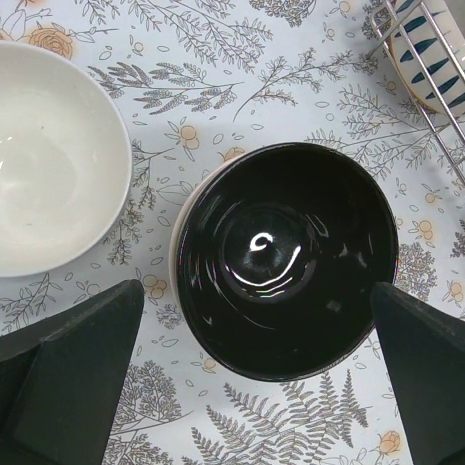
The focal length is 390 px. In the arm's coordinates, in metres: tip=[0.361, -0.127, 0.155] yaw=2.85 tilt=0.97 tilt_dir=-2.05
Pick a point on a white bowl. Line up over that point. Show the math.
White bowl: at (40, 157)
Going straight down, the gripper lands at: (226, 284)
Error right in the image ~ -0.108 m
Error up in the image ~ 0.077 m
Image right, in the arm's axes = (cos(yaw), sin(yaw)) = (cos(2.85), sin(2.85)) = (-0.958, 0.287)
Image up, in the arm's axes = (-sin(yaw), cos(yaw)) = (-0.287, -0.958)
Move = error right * image right + error up * image up = -0.108 * (-0.958, 0.287) + 0.077 * (-0.287, -0.958) = (0.081, -0.105) m
New position = tip + move = (0.361, -0.127) + (0.081, -0.105) = (0.442, -0.232) m
Distance to move = sqrt(0.081**2 + (-0.105)**2) = 0.133 m
Already lined up (within 0.02 m)? 0.133 >= 0.02, so no
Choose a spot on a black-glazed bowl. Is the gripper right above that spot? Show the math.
Black-glazed bowl: at (284, 244)
Going straight down, the gripper lands at: (226, 284)
Error right in the image ~ 0.035 m
Error up in the image ~ 0.023 m
Image right, in the arm's axes = (cos(yaw), sin(yaw)) = (cos(2.85), sin(2.85)) = (-0.958, 0.287)
Image up, in the arm's axes = (-sin(yaw), cos(yaw)) = (-0.287, -0.958)
Move = error right * image right + error up * image up = 0.035 * (-0.958, 0.287) + 0.023 * (-0.287, -0.958) = (-0.040, -0.012) m
New position = tip + move = (0.361, -0.127) + (-0.040, -0.012) = (0.321, -0.139) m
Distance to move = sqrt((-0.040)**2 + (-0.012)**2) = 0.042 m
Lined up (within 0.02 m)? 0.042 >= 0.02, so no
